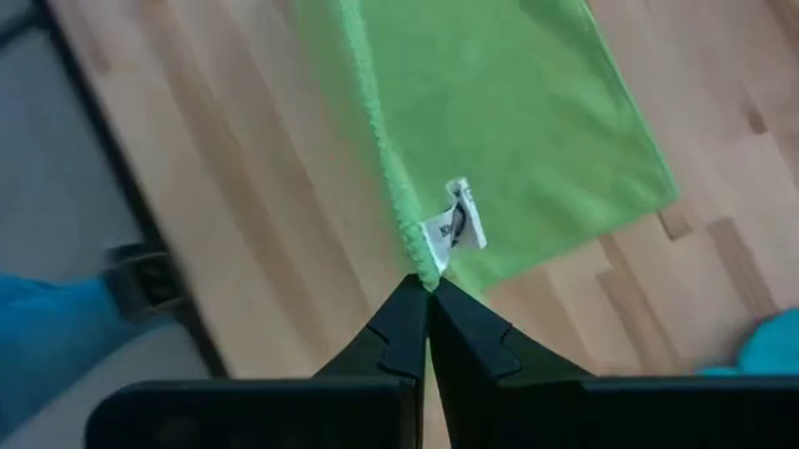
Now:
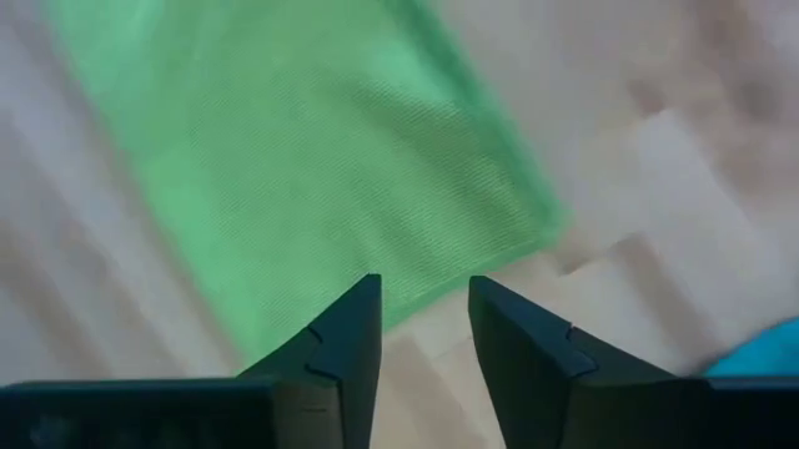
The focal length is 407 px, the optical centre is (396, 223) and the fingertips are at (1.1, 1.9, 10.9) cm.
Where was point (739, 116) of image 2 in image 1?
out of view
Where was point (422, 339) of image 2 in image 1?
[554, 277]
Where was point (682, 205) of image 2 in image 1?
[767, 203]
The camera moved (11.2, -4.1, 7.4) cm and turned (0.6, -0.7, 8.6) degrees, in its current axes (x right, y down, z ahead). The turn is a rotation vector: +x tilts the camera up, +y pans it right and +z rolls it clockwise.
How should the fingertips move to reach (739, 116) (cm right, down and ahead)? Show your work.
In image 1: out of view, so can't triangulate
Depth ≈ 19.4 cm
Right of the camera ≈ 16.6 cm
Down from the camera ≈ -5.2 cm
Offset = (right, down, depth) - fingertips = (16.6, -5.2, 19.4) - (1.1, 1.9, 10.9) = (15.5, -7.1, 8.5) cm
If I closed now, would that point be between the fingertips? no
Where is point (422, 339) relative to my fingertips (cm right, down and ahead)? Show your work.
In image 1: (554, 277)
Lens distortion: small
Without the rotation = (554, 277) rotated by (-0.6, 0.7, -8.6) degrees = (567, 257)
Disparity in x = 567 - 422 = 145 px
Pixels from centre = 567 - 396 = 171 px
Depth = (focal length · move right - pixels from centre · move ahead) / disparity = (407 · 11.2 - 171 · 7.4) / 145 = (4558.4 - 1265.4) / 145 = 3293 / 145 = 22.7 cm
Right of the camera = (x - centre x) · depth / focal length = (422 - 396) · 22.7 / 407 = 1.5 cm
Down from the camera = (y - centre y) · depth / focal length = (339 - 223) · 22.7 / 407 = 6.5 cm
Offset = (right, down, depth) - fingertips = (1.5, 6.5, 22.7) - (1.1, 1.9, 10.9) = (0.4, 4.6, 11.8) cm
If I closed now, would that point be between the fingertips? no
